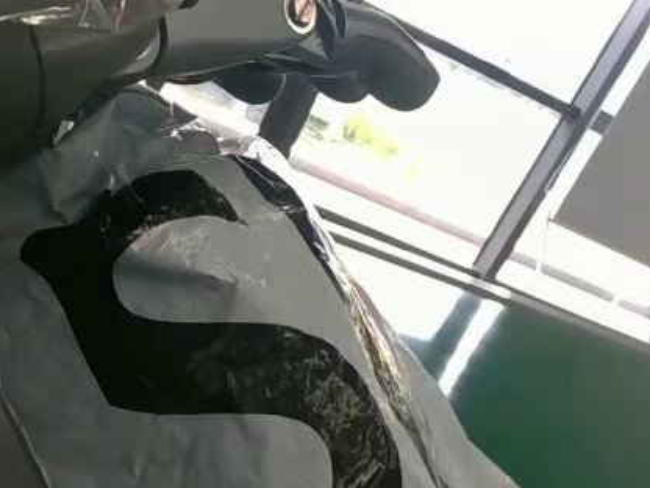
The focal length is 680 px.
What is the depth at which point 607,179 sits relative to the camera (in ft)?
12.793

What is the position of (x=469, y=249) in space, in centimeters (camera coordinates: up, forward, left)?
(-3.7, 416.4, -85.9)

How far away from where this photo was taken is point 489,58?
3.714 m

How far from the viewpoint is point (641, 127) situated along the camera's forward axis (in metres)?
3.855

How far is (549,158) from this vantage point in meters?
4.022

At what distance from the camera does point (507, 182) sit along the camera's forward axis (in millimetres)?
4067

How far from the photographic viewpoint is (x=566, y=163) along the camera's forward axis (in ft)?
13.145

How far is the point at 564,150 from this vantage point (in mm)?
3993

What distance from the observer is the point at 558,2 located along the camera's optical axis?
368.7cm
